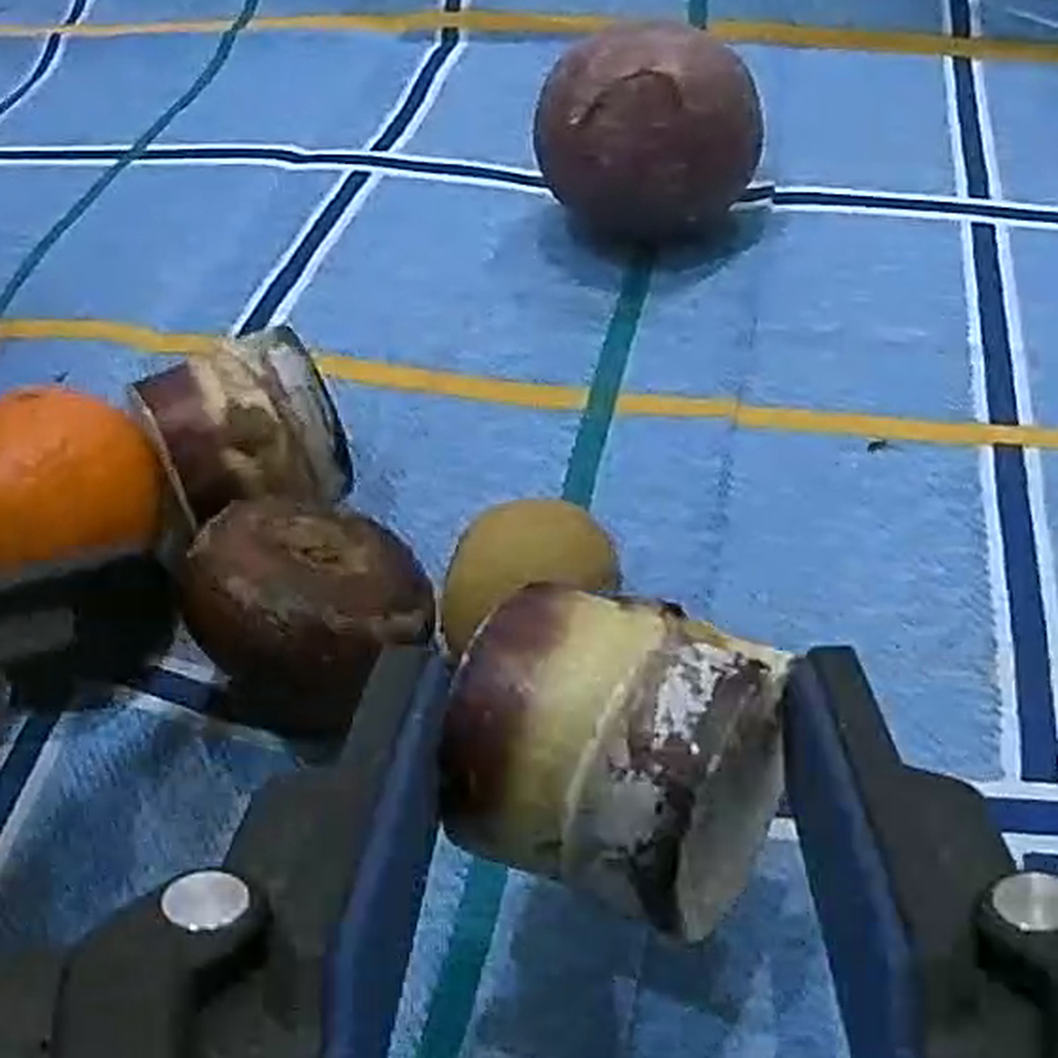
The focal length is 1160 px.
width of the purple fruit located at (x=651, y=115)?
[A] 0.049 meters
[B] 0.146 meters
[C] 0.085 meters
[A]
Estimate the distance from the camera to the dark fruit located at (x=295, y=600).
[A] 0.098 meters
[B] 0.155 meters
[B]
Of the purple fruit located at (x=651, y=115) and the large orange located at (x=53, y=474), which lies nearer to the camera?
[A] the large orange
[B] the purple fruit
[A]
